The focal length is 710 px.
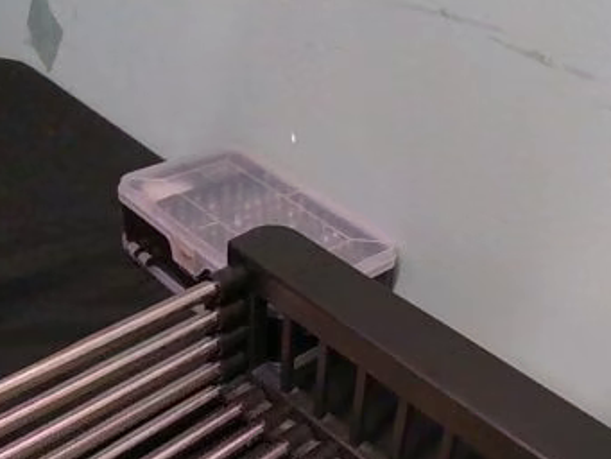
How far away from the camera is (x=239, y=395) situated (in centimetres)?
34.6

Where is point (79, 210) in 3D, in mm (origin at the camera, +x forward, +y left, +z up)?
(519, 156, 11)

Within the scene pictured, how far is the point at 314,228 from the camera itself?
0.41m

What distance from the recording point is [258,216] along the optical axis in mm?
428

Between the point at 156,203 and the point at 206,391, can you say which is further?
the point at 156,203

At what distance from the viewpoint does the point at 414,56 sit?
1.186ft

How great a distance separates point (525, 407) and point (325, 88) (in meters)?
0.24

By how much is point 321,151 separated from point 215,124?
0.12 m

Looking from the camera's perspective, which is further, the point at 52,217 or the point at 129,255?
the point at 52,217

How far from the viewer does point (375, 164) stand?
0.41m

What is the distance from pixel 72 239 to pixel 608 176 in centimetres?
34.3

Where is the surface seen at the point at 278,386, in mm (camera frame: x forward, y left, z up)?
(343, 13, -77)

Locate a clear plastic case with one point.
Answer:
(249,208)

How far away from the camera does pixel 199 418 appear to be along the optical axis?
13.55 inches

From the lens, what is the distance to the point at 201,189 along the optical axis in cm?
45.1

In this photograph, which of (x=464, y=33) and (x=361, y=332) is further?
(x=464, y=33)

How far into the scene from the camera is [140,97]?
0.60 metres
